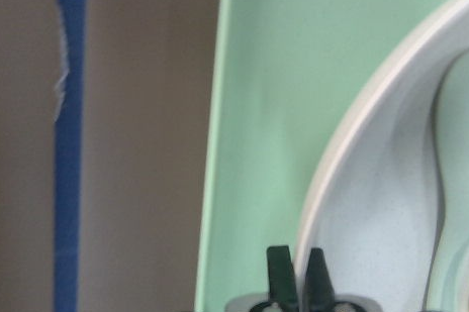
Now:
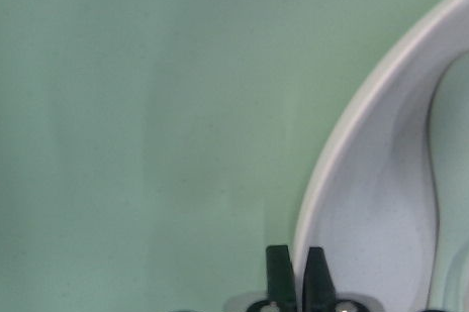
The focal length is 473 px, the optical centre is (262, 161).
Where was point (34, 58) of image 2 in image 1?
[305, 20]
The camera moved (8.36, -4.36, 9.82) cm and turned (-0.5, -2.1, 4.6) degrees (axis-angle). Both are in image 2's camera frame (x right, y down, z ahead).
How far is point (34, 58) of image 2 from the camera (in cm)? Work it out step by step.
In image 1: (305, 20)
Lens distortion: small
Without the rotation = (305, 20) rotated by (0.5, 2.1, -4.6) degrees = (311, 11)
Parallax in x = 311 - 34 = 277 px
Pixels from centre = 311 - 262 = 49 px
Depth = (focal length · move right - pixels from centre · move ahead) / parallax = (473 · 8.36 - 49 · 9.82) / 277 = (3954.28 - 481.18) / 277 = 3473.1 / 277 = 12.5 cm
